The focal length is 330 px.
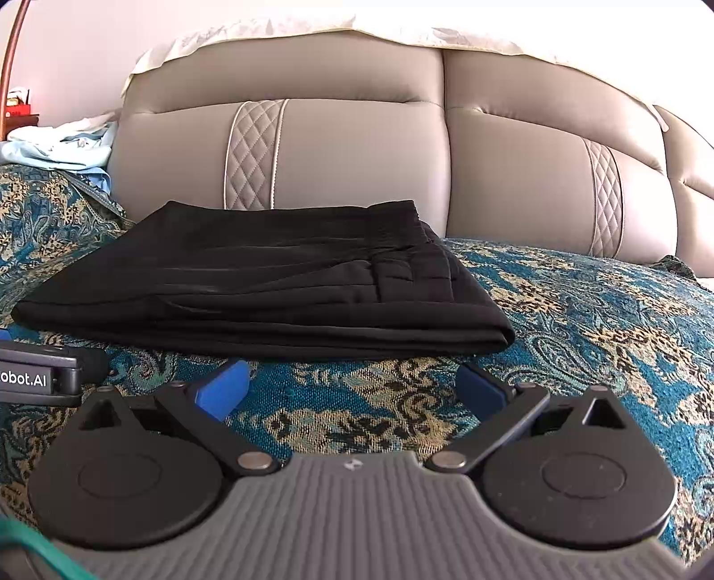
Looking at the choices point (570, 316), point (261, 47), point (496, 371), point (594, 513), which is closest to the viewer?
point (594, 513)

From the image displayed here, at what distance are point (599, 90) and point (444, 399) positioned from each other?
0.803m

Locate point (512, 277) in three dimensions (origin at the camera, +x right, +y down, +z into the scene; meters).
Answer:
(0.149, -0.006, 0.288)

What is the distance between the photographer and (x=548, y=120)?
52.7 cm

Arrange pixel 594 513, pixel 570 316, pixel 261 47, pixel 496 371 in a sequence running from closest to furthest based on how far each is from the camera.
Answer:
pixel 594 513, pixel 496 371, pixel 570 316, pixel 261 47

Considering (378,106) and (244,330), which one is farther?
(378,106)

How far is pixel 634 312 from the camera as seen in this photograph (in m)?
0.224

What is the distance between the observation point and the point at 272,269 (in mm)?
212

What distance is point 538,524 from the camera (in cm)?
3.6

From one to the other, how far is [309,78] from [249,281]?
49.9cm

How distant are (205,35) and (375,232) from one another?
627 mm

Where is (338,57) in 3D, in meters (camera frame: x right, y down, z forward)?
(-0.027, -0.419, 0.516)

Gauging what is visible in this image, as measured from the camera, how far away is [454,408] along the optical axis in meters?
0.141

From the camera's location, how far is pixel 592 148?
0.510 m

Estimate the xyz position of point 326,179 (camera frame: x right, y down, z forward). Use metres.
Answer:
(-0.042, -0.165, 0.512)

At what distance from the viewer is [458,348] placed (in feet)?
0.555

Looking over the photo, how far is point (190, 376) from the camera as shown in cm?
14.9

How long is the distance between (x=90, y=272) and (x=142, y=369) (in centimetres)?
12.5

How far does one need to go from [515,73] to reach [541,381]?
64.3 cm

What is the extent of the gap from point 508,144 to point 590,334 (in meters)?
0.452

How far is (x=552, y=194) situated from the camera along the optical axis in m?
0.512

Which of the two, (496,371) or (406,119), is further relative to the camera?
(406,119)

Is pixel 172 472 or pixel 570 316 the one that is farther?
pixel 570 316
